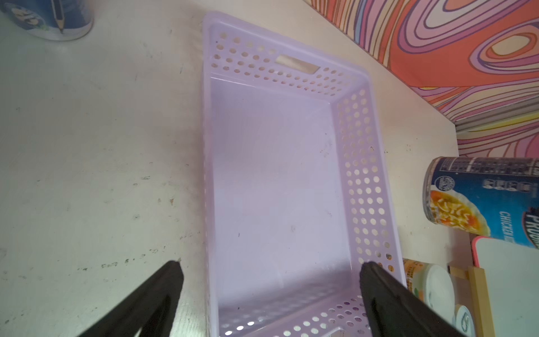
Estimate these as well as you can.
- What is the current distance between the fingertips and the taller blue can at (59, 20)? [mm] A rough figure will do.
= 268
